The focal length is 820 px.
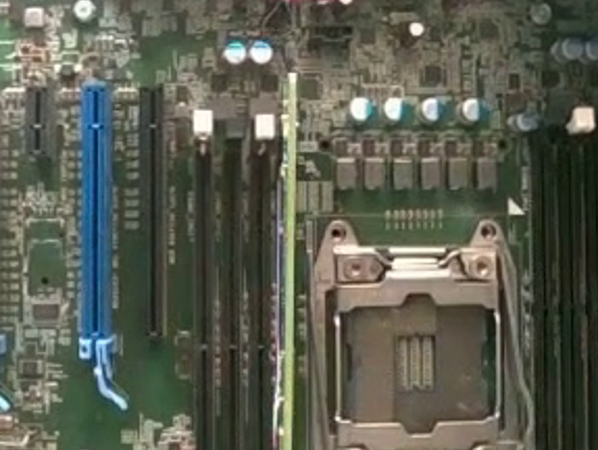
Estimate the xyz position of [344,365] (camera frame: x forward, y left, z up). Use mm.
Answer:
(306, -16, -52)

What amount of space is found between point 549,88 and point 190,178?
141 millimetres

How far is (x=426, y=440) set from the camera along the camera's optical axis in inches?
12.11

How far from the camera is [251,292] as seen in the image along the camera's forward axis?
0.303m

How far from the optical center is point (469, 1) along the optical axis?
1.030 ft

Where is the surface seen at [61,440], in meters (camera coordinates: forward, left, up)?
(0.299, 0.087, -0.079)

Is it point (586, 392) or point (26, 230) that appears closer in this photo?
point (26, 230)

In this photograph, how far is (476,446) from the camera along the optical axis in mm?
310

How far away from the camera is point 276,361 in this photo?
302 millimetres

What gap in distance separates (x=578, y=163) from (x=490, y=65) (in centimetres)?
4.9

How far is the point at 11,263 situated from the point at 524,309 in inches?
7.56

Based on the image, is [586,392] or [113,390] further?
[586,392]

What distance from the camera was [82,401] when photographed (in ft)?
0.983

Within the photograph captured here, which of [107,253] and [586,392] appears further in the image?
[586,392]

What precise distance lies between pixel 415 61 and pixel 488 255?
0.077 metres

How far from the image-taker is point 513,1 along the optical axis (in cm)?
31.6

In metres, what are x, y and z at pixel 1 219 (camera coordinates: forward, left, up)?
(0.297, 0.110, 0.002)

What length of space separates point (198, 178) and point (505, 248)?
0.385 ft

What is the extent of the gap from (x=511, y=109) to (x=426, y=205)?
49 millimetres

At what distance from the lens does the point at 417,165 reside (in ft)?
1.018

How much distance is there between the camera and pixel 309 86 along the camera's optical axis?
30.8 centimetres
